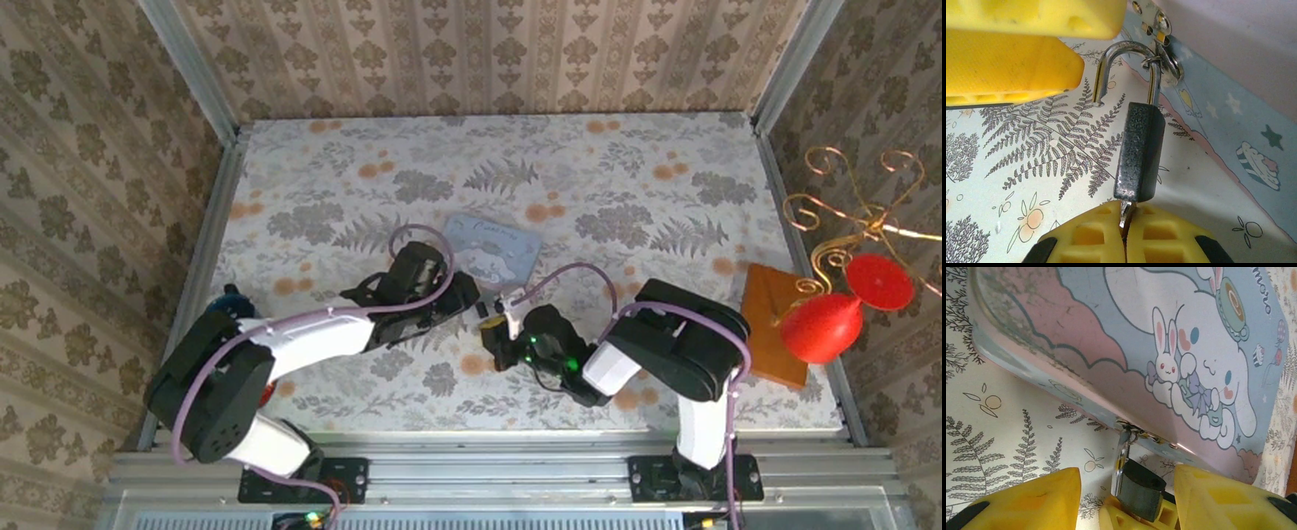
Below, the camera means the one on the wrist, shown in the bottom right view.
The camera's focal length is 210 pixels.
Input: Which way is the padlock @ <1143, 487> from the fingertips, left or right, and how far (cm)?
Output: It's 0.9 cm to the right.
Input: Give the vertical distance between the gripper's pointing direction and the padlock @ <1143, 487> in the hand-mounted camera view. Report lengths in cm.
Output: Shift 2.1 cm down to line up.
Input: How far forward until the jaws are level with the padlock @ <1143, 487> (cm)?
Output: Approximately 1.3 cm.
